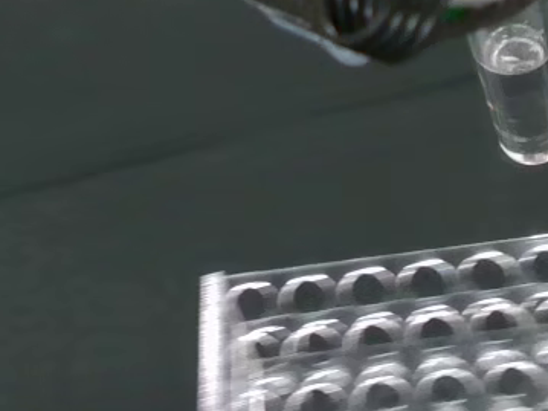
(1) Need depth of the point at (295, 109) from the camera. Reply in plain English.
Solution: Its depth is about 0.546 metres.
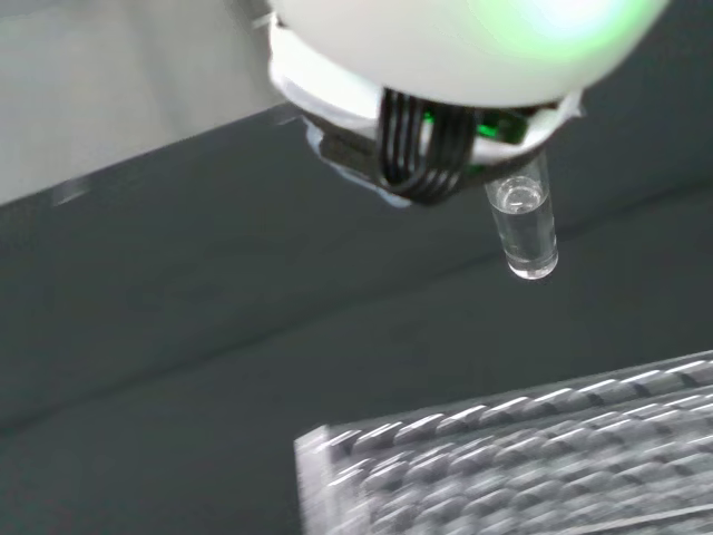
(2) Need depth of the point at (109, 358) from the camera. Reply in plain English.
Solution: Its depth is about 0.568 metres.
